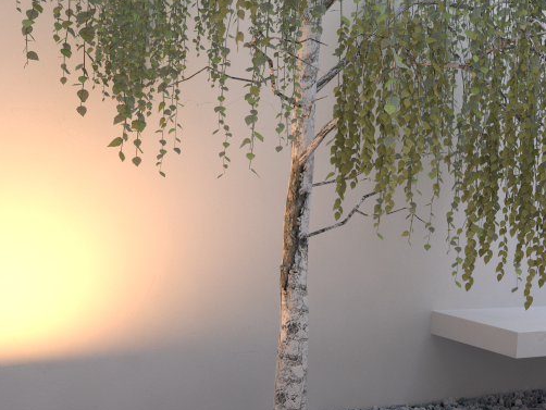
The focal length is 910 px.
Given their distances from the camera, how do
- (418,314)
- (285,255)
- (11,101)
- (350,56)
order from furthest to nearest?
1. (418,314)
2. (11,101)
3. (285,255)
4. (350,56)

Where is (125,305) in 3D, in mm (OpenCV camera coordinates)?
(-495, 364, 3666)

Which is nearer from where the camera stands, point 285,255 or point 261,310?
point 285,255

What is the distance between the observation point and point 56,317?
11.8ft

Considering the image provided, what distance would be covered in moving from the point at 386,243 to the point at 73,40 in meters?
1.41

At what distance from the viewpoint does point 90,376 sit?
364cm

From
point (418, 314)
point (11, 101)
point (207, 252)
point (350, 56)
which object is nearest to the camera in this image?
point (350, 56)

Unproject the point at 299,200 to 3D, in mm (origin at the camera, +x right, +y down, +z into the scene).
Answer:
(90, -15, 3280)

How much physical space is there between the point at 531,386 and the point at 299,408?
153cm

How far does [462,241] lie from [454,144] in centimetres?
45

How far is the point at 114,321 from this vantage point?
3.66 metres

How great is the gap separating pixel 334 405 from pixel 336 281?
522 millimetres

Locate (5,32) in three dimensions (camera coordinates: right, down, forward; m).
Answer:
(-0.85, -0.57, 3.51)

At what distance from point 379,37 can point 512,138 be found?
445 mm

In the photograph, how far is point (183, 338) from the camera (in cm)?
374

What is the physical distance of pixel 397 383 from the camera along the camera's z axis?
405cm

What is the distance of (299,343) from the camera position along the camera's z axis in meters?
3.25

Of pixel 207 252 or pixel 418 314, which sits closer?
pixel 207 252

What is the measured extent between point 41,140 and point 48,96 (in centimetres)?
15

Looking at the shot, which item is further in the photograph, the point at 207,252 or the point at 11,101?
the point at 207,252

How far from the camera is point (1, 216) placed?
3527 millimetres

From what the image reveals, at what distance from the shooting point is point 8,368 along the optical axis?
11.6 ft

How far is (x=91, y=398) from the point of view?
3.64 meters
